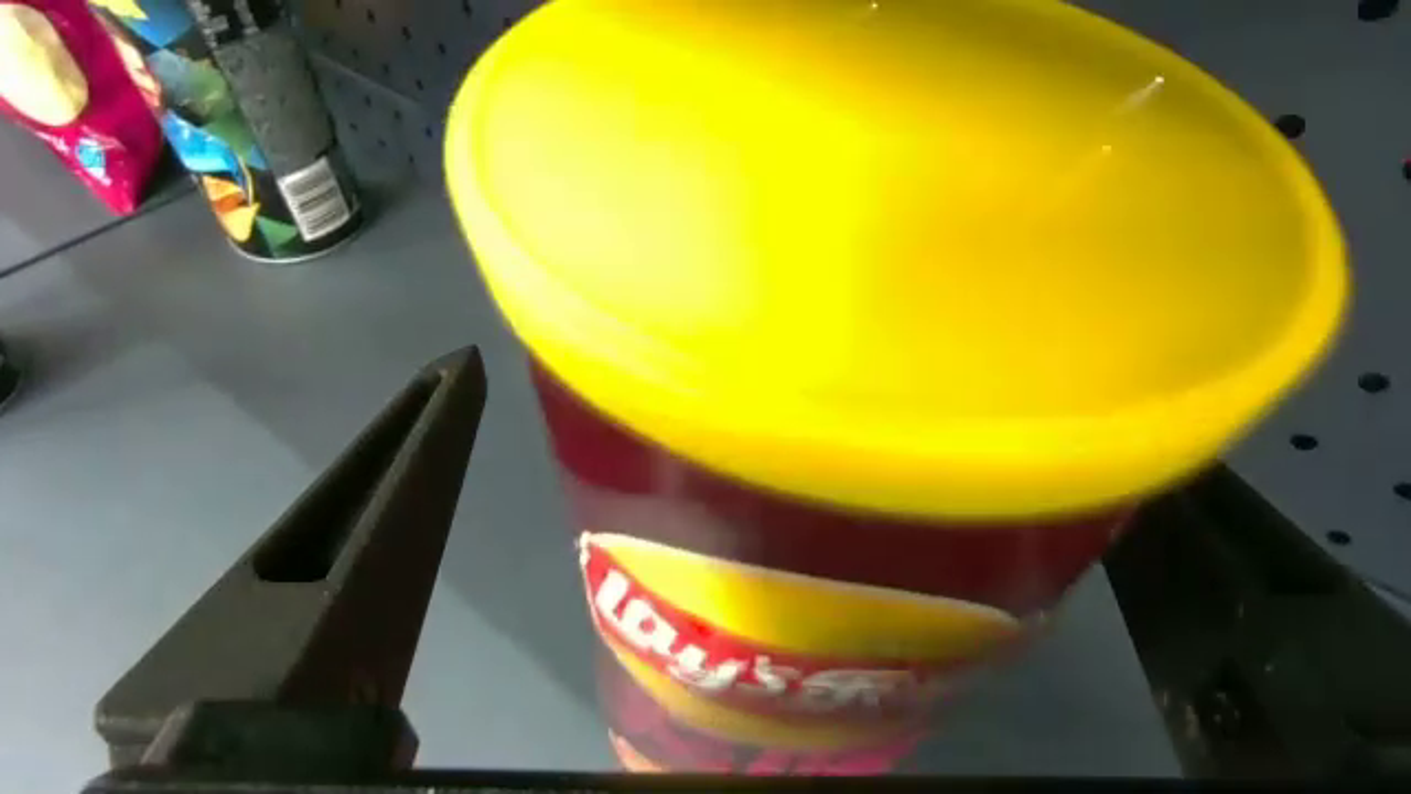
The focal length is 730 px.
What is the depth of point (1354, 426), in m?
0.195
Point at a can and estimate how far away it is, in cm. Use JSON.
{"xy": [212, 54], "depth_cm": 27.0}
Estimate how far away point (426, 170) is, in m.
0.391
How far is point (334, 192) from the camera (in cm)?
34.1
